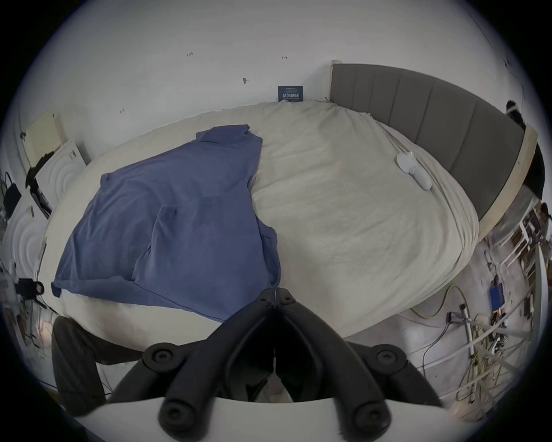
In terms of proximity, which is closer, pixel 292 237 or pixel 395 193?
pixel 292 237

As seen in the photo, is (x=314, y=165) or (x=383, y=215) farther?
(x=314, y=165)

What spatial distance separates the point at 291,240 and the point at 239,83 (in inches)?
45.08

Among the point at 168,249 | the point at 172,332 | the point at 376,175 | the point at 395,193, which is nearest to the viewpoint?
the point at 172,332

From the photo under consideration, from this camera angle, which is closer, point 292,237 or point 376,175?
point 292,237

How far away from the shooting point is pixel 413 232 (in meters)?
0.23

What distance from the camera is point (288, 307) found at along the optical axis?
8.1 centimetres

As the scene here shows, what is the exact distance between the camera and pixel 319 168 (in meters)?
0.34

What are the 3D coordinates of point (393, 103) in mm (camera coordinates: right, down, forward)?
(450, -451, 407)

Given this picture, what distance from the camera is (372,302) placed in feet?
0.57

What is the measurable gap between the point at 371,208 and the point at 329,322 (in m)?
0.20

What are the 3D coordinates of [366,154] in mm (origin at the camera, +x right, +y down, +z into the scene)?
(246, -179, 376)

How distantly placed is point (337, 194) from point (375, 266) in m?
0.15

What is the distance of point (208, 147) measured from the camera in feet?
1.34

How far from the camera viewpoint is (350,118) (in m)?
0.56

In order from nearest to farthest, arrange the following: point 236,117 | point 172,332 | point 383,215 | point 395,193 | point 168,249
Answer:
point 172,332 < point 168,249 < point 383,215 < point 395,193 < point 236,117

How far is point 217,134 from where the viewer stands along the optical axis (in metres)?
0.41

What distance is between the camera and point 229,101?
89.7cm

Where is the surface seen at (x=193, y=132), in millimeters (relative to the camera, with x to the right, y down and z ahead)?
(-341, -363, 553)

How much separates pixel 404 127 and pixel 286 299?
675 millimetres

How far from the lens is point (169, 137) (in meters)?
0.56

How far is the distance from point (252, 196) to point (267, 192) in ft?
0.09

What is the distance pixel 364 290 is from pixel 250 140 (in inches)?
17.02
